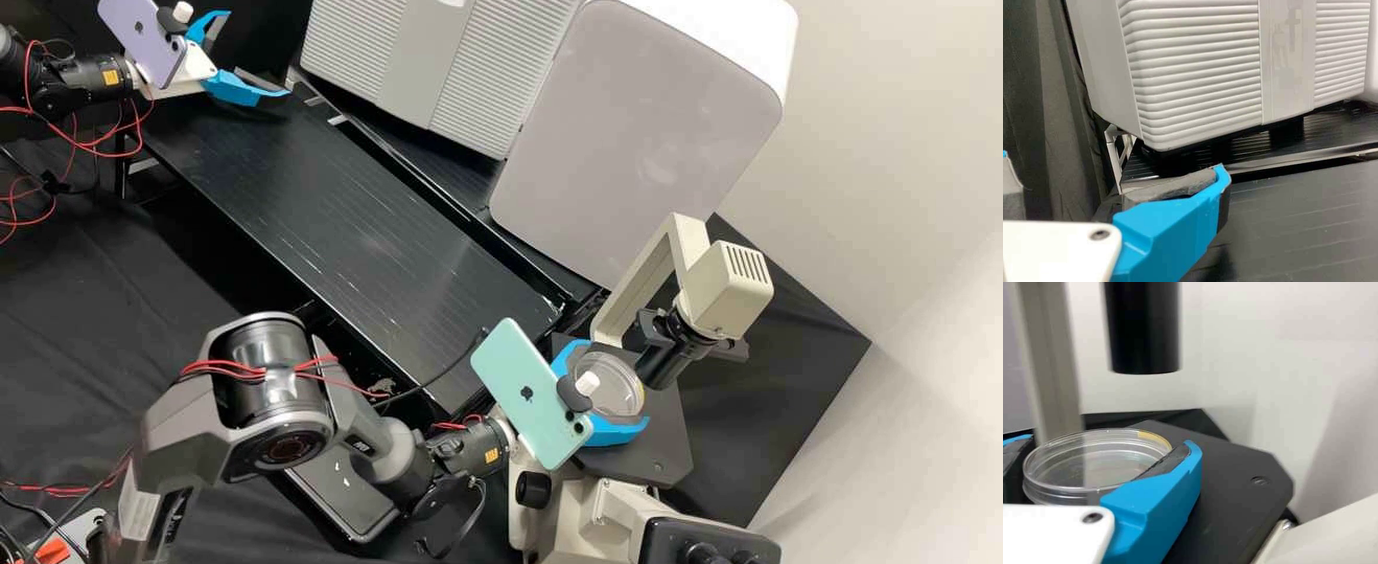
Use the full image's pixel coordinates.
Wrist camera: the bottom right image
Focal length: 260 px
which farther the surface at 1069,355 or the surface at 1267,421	the surface at 1267,421
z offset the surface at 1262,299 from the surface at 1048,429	9.5 inches
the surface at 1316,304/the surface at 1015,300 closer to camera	the surface at 1015,300
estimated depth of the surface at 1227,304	24.5 inches
